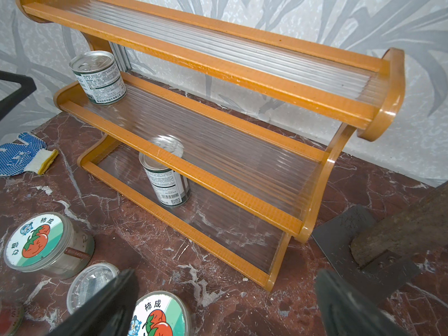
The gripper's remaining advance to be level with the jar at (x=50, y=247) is 14.1 centimeters.
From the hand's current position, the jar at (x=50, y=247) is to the left.
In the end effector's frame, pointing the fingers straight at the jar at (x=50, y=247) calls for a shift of 26.8 centimeters to the left and 13.9 centimeters down.
